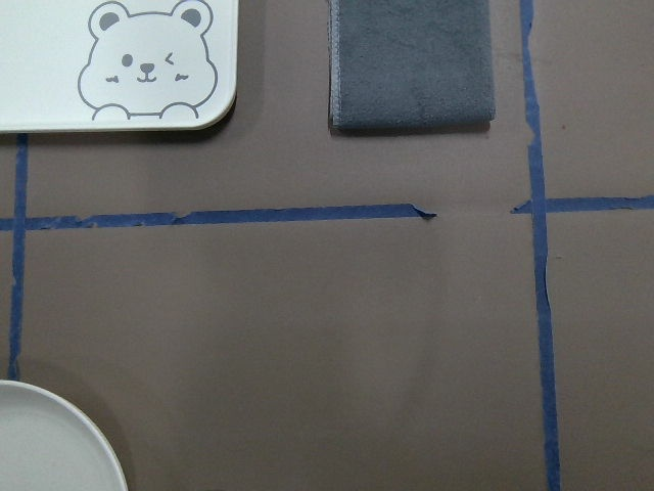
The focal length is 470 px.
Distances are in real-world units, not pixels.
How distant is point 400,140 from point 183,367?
23.6cm

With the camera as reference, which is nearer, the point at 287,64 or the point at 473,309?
the point at 473,309

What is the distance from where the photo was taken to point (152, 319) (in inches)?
14.09

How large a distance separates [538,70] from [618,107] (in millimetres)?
65

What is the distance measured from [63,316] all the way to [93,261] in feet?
0.157

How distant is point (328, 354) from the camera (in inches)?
13.64

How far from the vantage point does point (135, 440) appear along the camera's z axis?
35.0 centimetres

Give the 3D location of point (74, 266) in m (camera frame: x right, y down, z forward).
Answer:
(-0.197, 0.018, 0.366)

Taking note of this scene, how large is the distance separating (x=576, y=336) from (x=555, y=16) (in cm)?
23.9

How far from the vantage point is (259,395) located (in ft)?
1.140

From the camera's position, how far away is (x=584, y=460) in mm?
328

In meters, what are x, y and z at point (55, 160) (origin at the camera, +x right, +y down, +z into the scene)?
(-0.216, -0.067, 0.375)

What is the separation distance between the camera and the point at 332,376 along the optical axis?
34.5 centimetres

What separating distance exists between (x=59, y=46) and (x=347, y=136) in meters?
0.246

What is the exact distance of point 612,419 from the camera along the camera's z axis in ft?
1.078

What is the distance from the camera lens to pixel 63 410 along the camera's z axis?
0.335m

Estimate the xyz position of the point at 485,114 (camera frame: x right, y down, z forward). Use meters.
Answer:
(0.115, -0.094, 0.343)

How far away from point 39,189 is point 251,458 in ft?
0.874

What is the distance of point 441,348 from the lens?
0.341 metres
